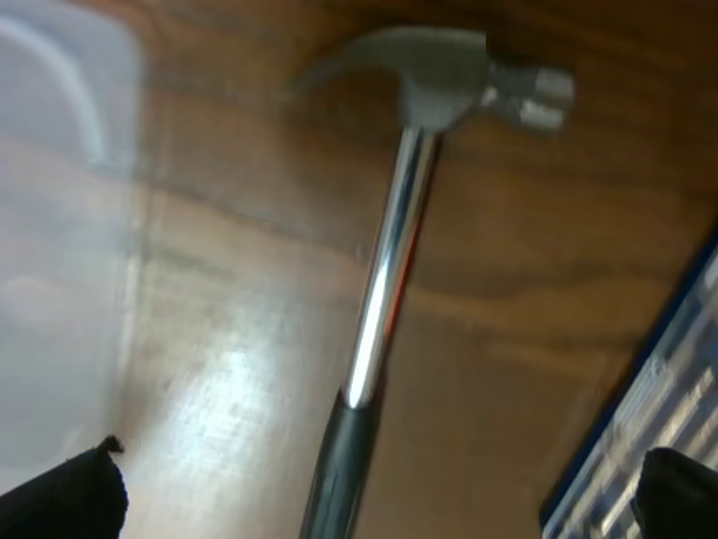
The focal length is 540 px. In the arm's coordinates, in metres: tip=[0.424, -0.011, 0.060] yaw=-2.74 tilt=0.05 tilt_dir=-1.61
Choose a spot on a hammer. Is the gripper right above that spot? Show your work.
Hammer: pixel (455, 80)
Where the gripper would land: (370, 326)
Offset right in the picture ~ 0.019 m
Offset up in the picture ~ 0.068 m
Picture right, in the arm's axes = (cos(yaw), sin(yaw)) = (cos(-2.74), sin(-2.74)) = (-0.920, -0.391)
Picture up, in the arm's axes = (-sin(yaw), cos(yaw)) = (0.391, -0.920)
Move = offset right * picture right + offset up * picture up = 0.019 * (-0.920, -0.391) + 0.068 * (0.391, -0.920) = (0.009, -0.070) m
Goal = tip + move = (0.424, -0.011) + (0.009, -0.070) = (0.433, -0.081) m
Distance to move = sqrt(0.009**2 + (-0.070)**2) = 0.071 m
Lined up (within 0.02 m)? 0.071 >= 0.02, so no
